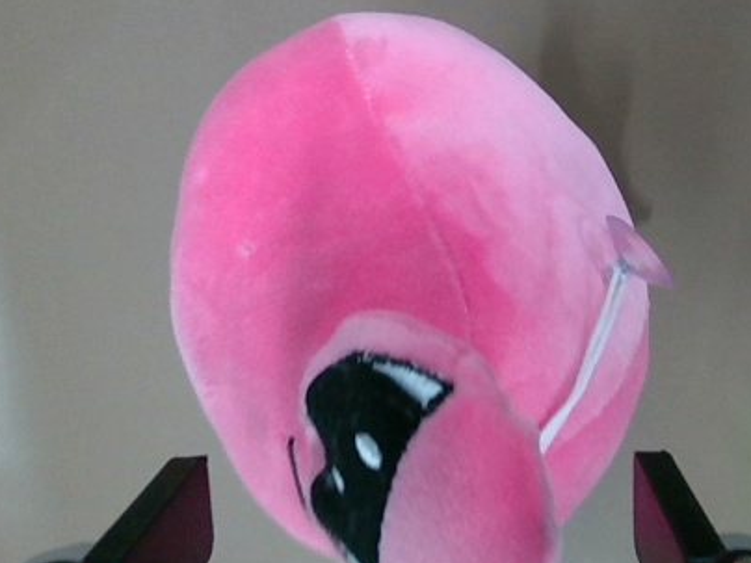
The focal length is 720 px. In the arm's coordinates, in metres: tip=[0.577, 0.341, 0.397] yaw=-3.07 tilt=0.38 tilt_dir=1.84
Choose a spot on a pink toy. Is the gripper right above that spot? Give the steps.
Pink toy: pixel (409, 307)
Where the gripper would land: (421, 458)
Gap right in the image ≈ -0.001 m
Gap up in the image ≈ 0.002 m
Image right, in the arm's axes = (cos(yaw), sin(yaw)) = (cos(-3.07), sin(-3.07)) = (-0.997, -0.072)
Image up, in the arm's axes = (-sin(yaw), cos(yaw)) = (0.072, -0.997)
Move = gap right × image right + gap up × image up = -0.001 × (-0.997, -0.072) + 0.002 × (0.072, -0.997) = (0.001, -0.002) m
New position = tip + move = (0.577, 0.341) + (0.001, -0.002) = (0.578, 0.339) m
Length of the move = √(0.001² + (-0.002)²) = 0.002 m
Lined up (within 0.02 m)? 0.002 < 0.02, so yes
